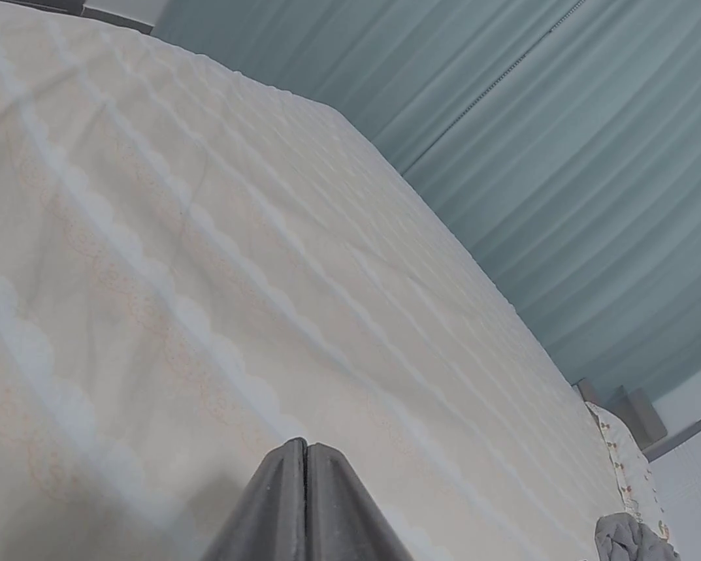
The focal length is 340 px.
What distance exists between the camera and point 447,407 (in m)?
0.323

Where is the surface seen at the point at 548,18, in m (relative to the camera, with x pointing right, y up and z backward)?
(0.772, 0.968, -0.991)

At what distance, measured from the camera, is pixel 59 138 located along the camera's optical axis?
0.168 metres

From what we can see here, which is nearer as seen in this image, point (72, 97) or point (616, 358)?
point (72, 97)

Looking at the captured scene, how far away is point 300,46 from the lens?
130.7 centimetres

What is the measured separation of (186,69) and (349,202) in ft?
1.025

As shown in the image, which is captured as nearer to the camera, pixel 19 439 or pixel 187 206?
pixel 19 439

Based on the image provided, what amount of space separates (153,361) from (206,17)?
1.995 meters

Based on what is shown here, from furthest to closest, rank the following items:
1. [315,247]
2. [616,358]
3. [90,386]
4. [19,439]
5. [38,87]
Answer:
1. [616,358]
2. [315,247]
3. [38,87]
4. [90,386]
5. [19,439]

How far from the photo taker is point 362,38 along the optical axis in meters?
1.222

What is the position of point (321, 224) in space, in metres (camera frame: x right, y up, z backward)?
(-0.031, 0.062, -0.372)

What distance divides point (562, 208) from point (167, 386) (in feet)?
4.715

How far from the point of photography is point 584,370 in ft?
4.641

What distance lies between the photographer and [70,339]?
11.4cm

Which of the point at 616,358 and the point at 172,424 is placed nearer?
the point at 172,424

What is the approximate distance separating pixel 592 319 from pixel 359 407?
1.515m

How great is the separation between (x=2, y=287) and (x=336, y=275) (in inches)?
10.33

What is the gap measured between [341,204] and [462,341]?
0.850 feet

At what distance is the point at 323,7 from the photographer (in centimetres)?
122.0

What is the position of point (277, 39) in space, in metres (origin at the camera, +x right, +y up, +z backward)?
(-0.305, 1.108, -1.331)

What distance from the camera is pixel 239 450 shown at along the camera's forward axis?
147mm

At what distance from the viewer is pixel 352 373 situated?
247mm

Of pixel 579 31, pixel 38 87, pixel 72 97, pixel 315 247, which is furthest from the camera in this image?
pixel 579 31
